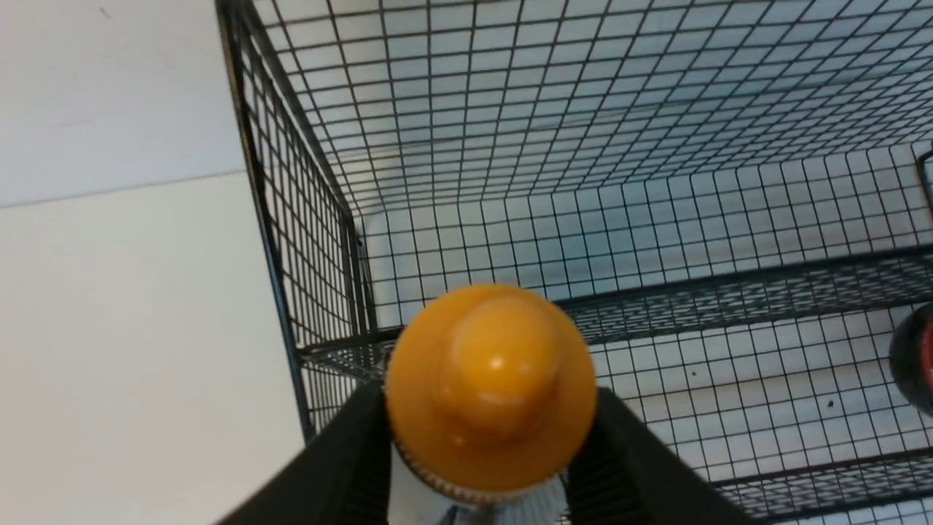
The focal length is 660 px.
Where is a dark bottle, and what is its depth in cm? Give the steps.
Position in the image: (912, 341)
Edge pixels: (911, 313), (911, 403)
Apparent size = 403 - 313 = 90 px
True size: about 4.8 cm
Depth = focal length * true size / apparent size = 660 * 4.8 / 90 = 35.2 cm
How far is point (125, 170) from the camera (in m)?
0.37
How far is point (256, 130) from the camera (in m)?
0.18
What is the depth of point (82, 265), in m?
0.39
